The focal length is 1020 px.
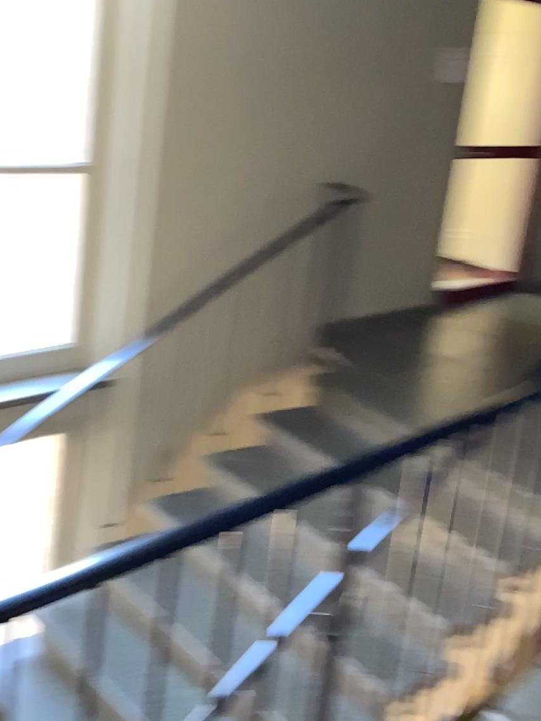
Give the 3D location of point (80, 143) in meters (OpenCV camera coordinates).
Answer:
(-0.85, -0.97, 4.47)

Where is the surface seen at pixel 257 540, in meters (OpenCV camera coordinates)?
(-0.06, 0.79, 4.60)

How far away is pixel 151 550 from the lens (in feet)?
15.4

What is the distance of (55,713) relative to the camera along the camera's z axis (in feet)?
13.5

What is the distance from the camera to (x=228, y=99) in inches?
185

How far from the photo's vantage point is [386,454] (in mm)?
4773

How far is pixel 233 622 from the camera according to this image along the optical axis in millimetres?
4305

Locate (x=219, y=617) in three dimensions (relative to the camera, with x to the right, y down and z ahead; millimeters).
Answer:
(-217, 1067, 4353)

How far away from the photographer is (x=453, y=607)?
3900mm

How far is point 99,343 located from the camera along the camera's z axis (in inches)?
192

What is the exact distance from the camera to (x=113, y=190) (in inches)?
184

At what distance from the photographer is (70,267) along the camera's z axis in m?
4.67
